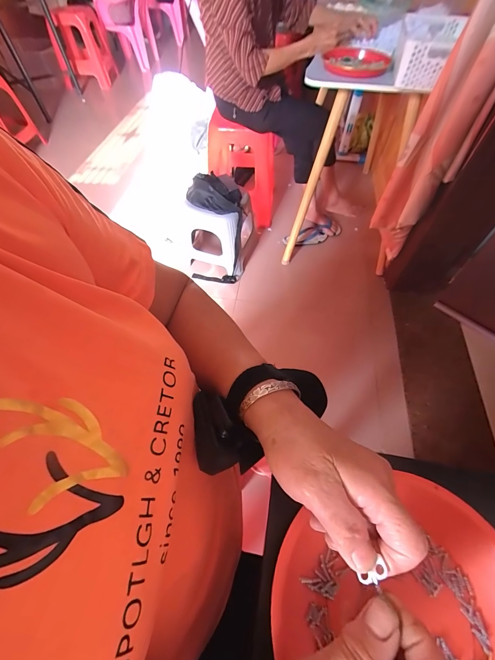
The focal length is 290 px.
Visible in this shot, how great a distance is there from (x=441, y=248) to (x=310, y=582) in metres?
1.271

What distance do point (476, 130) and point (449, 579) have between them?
1027mm

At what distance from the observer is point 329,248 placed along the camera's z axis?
5.127 feet

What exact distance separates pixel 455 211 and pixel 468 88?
39.2 cm

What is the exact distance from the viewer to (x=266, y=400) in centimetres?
23.2

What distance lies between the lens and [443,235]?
1.106 meters

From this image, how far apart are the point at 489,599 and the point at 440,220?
1.150m

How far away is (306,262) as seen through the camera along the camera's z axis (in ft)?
5.024

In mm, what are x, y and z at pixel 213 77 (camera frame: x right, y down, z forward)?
(-137, -1026, 1190)

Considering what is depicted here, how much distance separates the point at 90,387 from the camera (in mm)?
171

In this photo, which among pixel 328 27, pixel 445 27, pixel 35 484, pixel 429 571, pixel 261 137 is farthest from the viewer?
pixel 261 137

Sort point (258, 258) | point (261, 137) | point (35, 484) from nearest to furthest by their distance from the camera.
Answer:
point (35, 484) < point (261, 137) < point (258, 258)

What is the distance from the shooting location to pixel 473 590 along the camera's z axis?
0.237 m

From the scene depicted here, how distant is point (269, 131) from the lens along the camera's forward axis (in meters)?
1.265

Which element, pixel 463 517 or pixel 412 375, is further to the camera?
pixel 412 375

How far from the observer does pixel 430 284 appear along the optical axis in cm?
127.3

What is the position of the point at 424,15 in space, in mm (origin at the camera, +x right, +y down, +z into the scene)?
(528, -940, 877)

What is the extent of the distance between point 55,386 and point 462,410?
1.285 m

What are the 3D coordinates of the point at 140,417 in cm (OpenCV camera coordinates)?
(-6.9, 5.6, 18.8)

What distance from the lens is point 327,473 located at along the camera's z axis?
0.177 m

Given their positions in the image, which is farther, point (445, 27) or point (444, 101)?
point (445, 27)

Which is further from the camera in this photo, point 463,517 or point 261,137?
point 261,137

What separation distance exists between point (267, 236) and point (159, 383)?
1508mm
